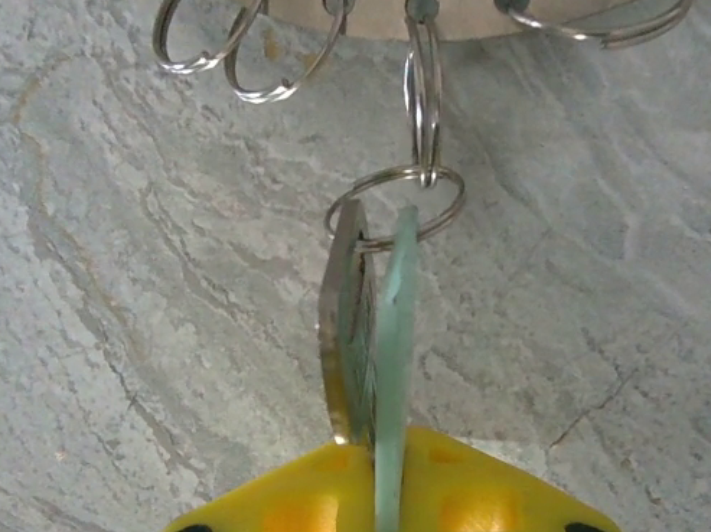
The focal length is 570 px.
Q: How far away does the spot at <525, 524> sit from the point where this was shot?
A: 2.5 inches.
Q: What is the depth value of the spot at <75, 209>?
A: 4.2 inches.
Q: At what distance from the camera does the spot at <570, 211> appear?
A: 3.3 inches.
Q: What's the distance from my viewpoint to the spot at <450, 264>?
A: 3.6 inches.
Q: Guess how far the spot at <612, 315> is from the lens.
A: 3.5 inches.
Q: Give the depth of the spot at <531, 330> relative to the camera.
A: 3.6 inches.
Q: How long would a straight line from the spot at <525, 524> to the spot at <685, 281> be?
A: 1.8 inches.
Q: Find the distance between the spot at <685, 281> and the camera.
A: 3.3 inches.
